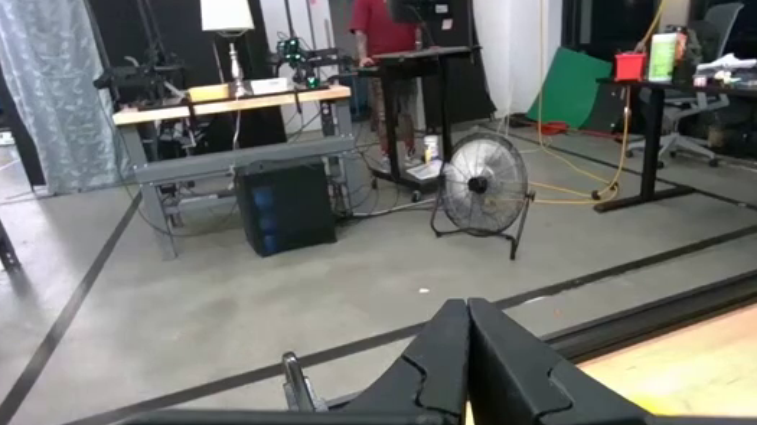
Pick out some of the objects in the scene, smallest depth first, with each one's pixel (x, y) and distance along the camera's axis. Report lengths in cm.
- black floor fan: [485, 192], 231.8 cm
- red container: [630, 66], 234.6 cm
- black box: [283, 209], 247.9 cm
- office chair: [679, 105], 326.0 cm

